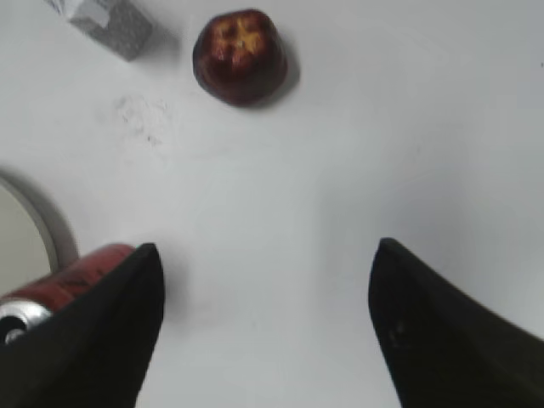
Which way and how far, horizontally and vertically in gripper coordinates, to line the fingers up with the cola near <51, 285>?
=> 13.2 cm left, 8.8 cm down.
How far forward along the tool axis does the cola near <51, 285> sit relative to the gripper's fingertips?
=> 11.4 cm.
